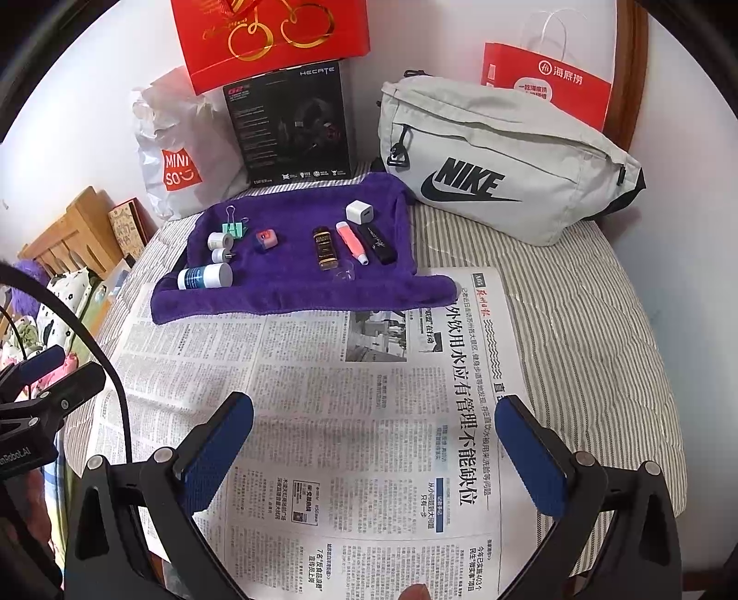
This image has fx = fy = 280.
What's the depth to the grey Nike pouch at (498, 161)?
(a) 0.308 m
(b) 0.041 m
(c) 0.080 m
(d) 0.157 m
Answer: (a)
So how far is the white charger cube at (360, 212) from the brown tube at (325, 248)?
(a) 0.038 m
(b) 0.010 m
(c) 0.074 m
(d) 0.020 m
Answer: (c)
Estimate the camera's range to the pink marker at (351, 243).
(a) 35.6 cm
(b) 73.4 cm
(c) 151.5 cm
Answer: (a)
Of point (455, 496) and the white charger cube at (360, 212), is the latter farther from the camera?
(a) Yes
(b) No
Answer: (a)
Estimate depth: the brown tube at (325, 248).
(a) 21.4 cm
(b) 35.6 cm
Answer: (b)
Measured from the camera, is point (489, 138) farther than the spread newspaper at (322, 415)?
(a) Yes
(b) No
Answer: (a)
